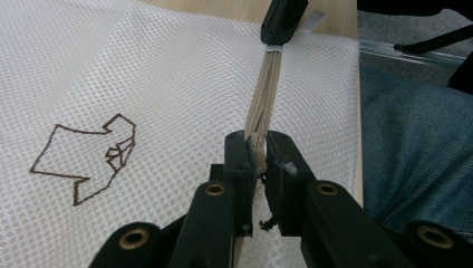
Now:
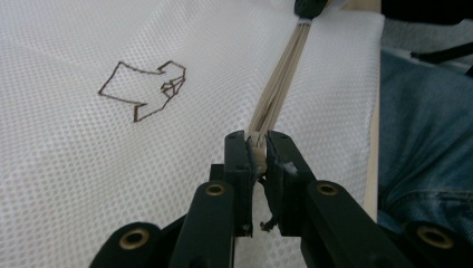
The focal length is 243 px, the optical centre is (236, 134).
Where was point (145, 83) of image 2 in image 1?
[87, 147]
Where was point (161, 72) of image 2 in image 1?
[106, 130]
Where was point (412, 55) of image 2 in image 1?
[395, 48]
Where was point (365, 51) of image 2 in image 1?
[342, 84]
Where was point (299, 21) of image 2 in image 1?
[268, 50]
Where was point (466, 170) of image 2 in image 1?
[461, 203]
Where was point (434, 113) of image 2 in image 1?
[422, 138]
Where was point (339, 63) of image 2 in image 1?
[314, 101]
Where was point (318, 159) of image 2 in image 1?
hidden
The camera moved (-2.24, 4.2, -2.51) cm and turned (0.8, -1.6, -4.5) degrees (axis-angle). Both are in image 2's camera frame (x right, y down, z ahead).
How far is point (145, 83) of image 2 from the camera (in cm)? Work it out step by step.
Match in image 1: (87, 147)
Lens distortion: small
Corrected for the turn = (87, 147) rotated by (-0.8, 1.6, 4.5) degrees = (95, 139)
Shift in y = 139 − 83 = 56 px
Pixels from centre = 139 − 134 = 5 px
Depth = (focal length × move down − pixels from centre × move ahead) ÷ shift = (243 × 4.2 − 5 × (-2.51)) ÷ 56 = (1020.6 − (-12.55)) ÷ 56 = 1033.15 ÷ 56 = 18.4 cm
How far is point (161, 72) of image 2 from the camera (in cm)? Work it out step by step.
Match in image 1: (106, 130)
Lens distortion: small
Corrected for the turn = (106, 130) rotated by (-0.8, 1.6, 4.5) degrees = (115, 124)
Shift in y = 124 − 72 = 52 px
Pixels from centre = 124 − 134 = -10 px
Depth = (focal length × move down − pixels from centre × move ahead) ÷ shift = (243 × 4.2 − (-10) × (-2.51)) ÷ 52 = (1020.6 − 25.1) ÷ 52 = 995.5 ÷ 52 = 19.1 cm
